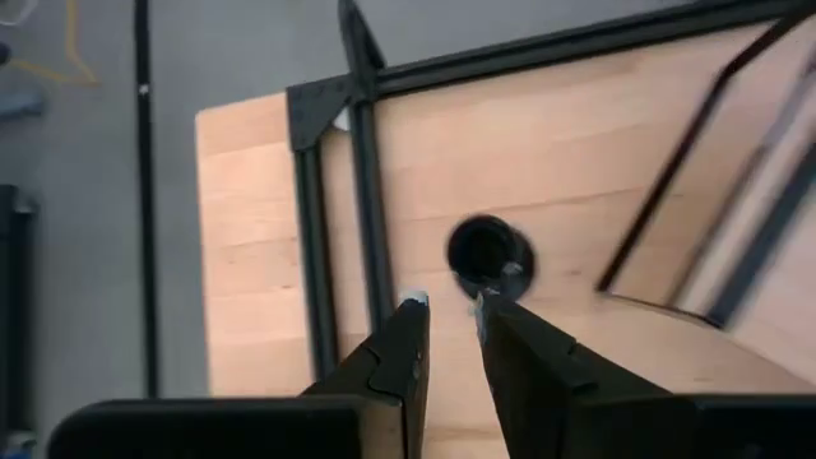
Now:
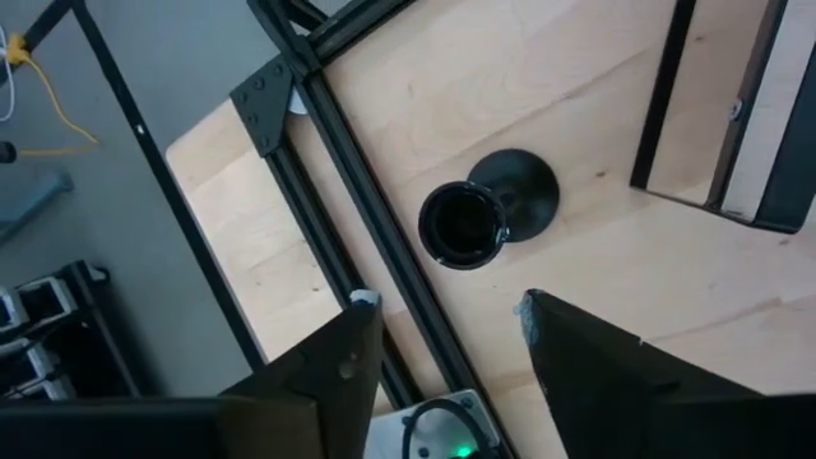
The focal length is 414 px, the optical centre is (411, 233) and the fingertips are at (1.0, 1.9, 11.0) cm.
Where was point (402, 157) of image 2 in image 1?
[411, 199]
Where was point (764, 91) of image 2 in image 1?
[715, 240]
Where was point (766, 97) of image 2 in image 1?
[715, 245]
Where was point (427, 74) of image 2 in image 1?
[461, 140]
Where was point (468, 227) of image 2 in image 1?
[479, 260]
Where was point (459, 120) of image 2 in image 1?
[472, 187]
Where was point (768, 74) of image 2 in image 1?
[720, 230]
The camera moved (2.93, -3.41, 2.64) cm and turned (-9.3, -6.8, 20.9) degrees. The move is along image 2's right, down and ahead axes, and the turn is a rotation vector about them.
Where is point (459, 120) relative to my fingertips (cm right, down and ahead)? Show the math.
Same point in image 1: (472, 187)
Lens distortion: small
Without the rotation = (472, 187) rotated by (9.3, 6.8, -20.9) degrees = (491, 87)
Disparity in y = 87 − 120 = -33 px
Pixels from centre = 87 − 233 = -146 px
Depth = (focal length × move down − pixels from centre × move ahead) ÷ disparity = (414 × (-3.41) − (-146) × 2.64) ÷ (-33) = (-1411.74 − (-385.44)) ÷ (-33) = -1026.3 ÷ (-33) = 31.1 cm
Right of the camera = (x − centre x) × depth ÷ focal length = (459 − 411) × 31.1 ÷ 414 = 3.6 cm
Down from the camera = (y − centre y) × depth ÷ focal length = (120 − 233) × 31.1 ÷ 414 = -8.5 cm
Offset = (right, down, depth) − fingertips = (3.6, -8.5, 31.1) − (1.0, 1.9, 11.0) = (2.6, -10.4, 20.1) cm
Between the fingers? no
